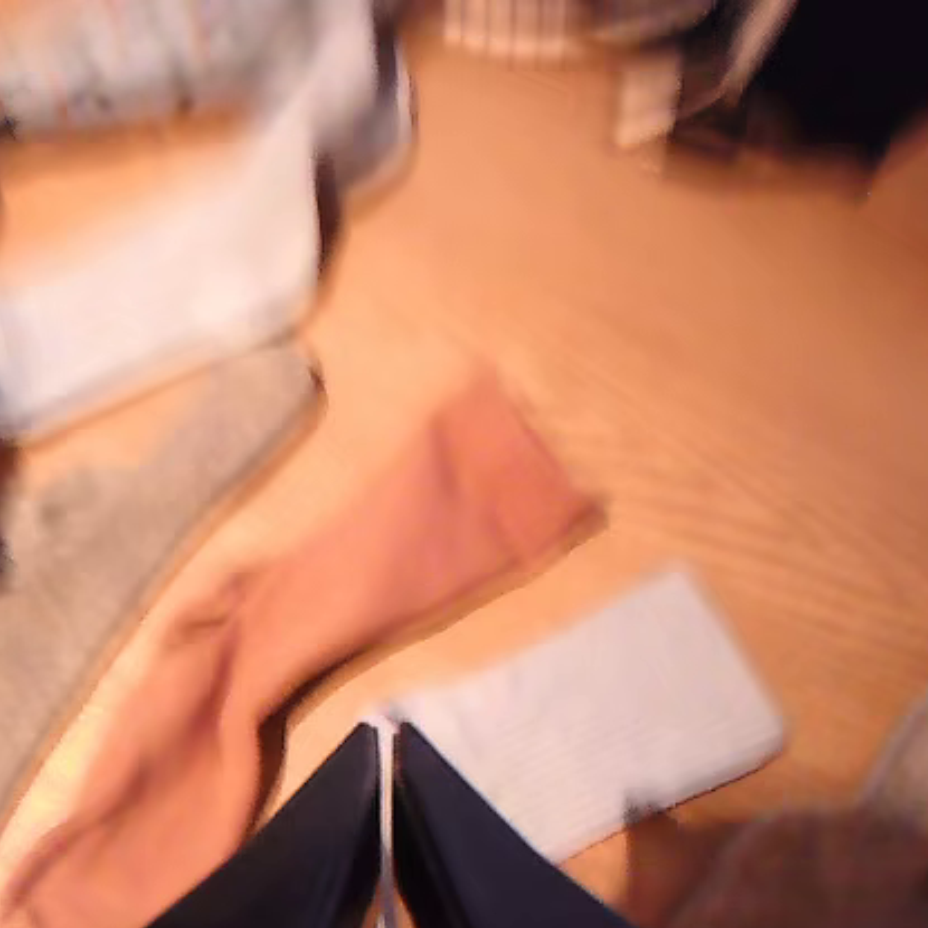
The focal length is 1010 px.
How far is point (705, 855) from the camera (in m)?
0.342
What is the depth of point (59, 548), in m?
0.382
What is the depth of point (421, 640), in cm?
36.9
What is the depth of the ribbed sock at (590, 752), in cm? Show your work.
Actual span ≈ 6.7 cm
Edge pixels: (538, 644), (625, 823)
Span in pixels = sqrt((625 - 538)^2 + (823 - 644)^2) = 199 px
Depth = focal length * actual span / span in pixels = 1010 * 6.7 / 199 = 34.0 cm
